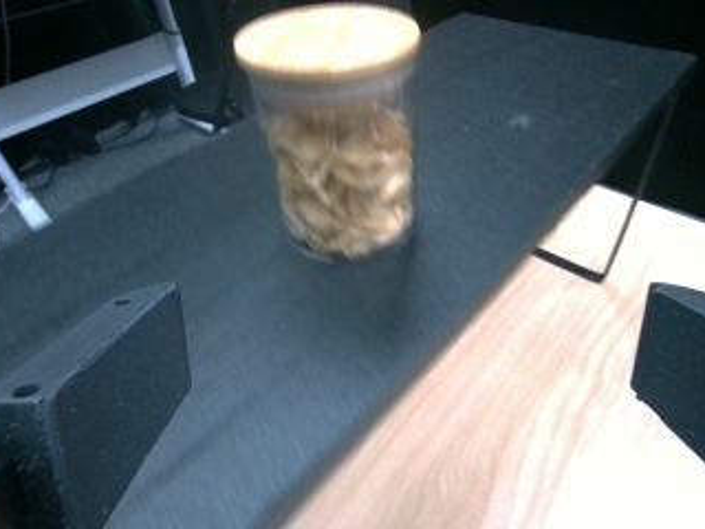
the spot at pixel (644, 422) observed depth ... 36.3cm
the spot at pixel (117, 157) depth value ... 203.4cm
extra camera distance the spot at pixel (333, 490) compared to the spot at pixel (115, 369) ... 27.7cm
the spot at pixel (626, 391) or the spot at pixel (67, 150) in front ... the spot at pixel (626, 391)
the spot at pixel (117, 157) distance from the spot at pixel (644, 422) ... 214.1cm
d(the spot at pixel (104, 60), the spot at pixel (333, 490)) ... 203.9cm
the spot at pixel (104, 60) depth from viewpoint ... 188.0cm
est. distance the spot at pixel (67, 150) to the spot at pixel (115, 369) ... 238.5cm
